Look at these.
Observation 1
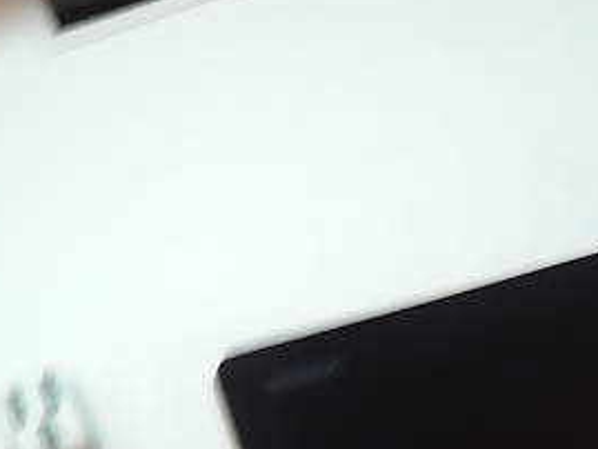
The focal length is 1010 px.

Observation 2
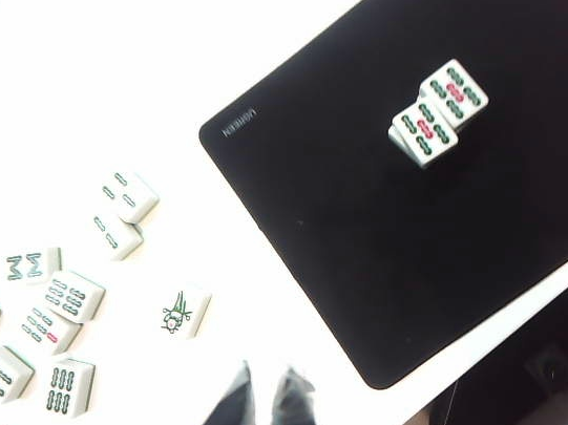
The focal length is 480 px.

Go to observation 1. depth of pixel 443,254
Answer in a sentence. It's about 52.3 cm away.
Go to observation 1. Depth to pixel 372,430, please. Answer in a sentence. The depth is 46.9 cm.
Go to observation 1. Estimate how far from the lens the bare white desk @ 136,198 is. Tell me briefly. Estimated at 54.8 cm.
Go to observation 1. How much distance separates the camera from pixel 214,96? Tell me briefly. 58.7 cm.
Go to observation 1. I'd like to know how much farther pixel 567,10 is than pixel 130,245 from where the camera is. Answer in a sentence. That's about 8.0 cm.
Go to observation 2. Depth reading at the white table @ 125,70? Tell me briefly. 48.2 cm or so.
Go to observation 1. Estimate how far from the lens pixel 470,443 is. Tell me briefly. 46.4 cm or so.
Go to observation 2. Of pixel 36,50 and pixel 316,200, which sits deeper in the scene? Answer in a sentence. The more distant is pixel 36,50.
